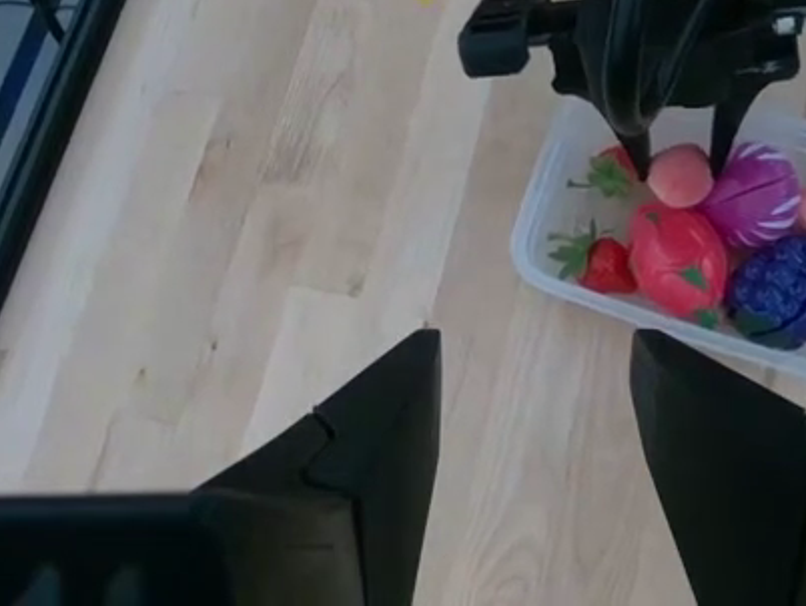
Input: Jaw opening for the larger red fruit at column 680, row 251?
[a] 21.7 cm
[b] 4.8 cm
[c] 2.3 cm
[d] 10.2 cm
Output: b
Input: Camera distance of the larger red fruit at column 680, row 251?
[a] 118.1 cm
[b] 16.3 cm
[c] 61.0 cm
[d] 31.5 cm
Output: d
